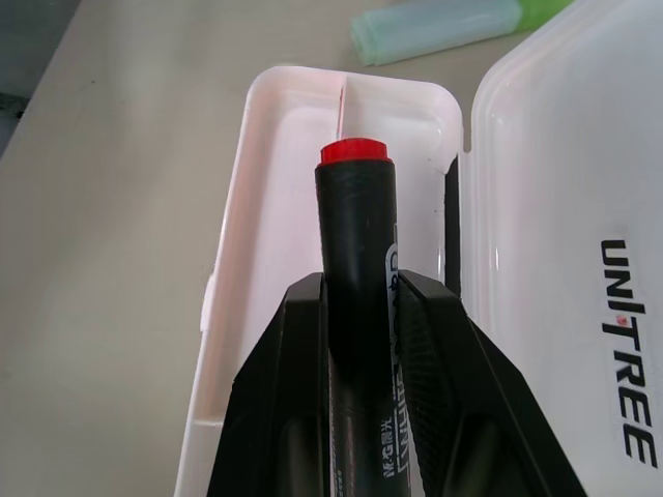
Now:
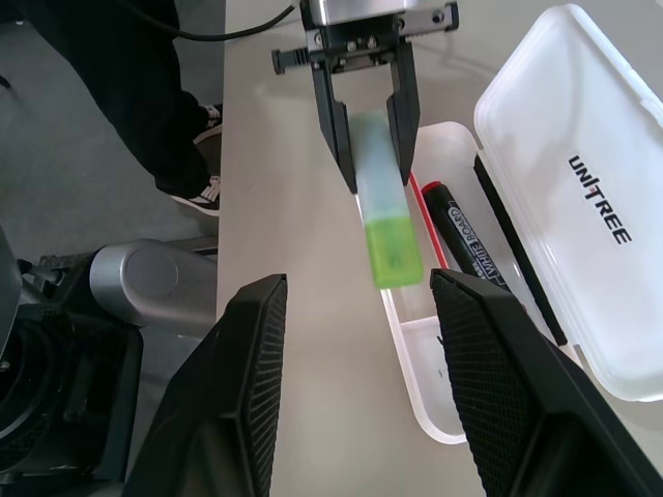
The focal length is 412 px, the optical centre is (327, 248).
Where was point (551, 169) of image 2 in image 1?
[563, 240]
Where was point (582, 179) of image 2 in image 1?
[612, 291]
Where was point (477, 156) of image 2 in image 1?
[455, 159]
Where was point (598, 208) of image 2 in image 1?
[617, 360]
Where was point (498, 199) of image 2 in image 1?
[459, 245]
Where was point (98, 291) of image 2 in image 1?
out of view
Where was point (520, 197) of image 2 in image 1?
[493, 258]
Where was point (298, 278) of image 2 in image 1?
[94, 264]
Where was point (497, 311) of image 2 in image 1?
on the gripper
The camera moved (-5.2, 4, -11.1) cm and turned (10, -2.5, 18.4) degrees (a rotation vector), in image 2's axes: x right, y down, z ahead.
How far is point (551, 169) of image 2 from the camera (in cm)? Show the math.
In image 1: (563, 240)
Lens distortion: small
Without the rotation = (563, 240) rotated by (-10, 2.5, -18.4) degrees = (583, 233)
Disparity in y = 233 − 169 = 64 px
Pixels from centre = 233 − 248 = -15 px
Depth = (focal length × move down − pixels from centre × move ahead) ÷ disparity = (412 × 4 − (-15) × (-11.1)) ÷ 64 = (1648 − 166.5) ÷ 64 = 1481.5 ÷ 64 = 23.1 cm
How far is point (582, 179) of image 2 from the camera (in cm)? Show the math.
In image 1: (612, 291)
Lens distortion: small
Without the rotation = (612, 291) rotated by (-10, 2.5, -18.4) degrees = (654, 266)
Disparity in y = 266 − 179 = 87 px
Pixels from centre = 266 − 248 = 18 px
Depth = (focal length × move down − pixels from centre × move ahead) ÷ disparity = (412 × 4 − 18 × (-11.1)) ÷ 87 = (1648 − (-199.8)) ÷ 87 = 1847.8 ÷ 87 = 21.2 cm
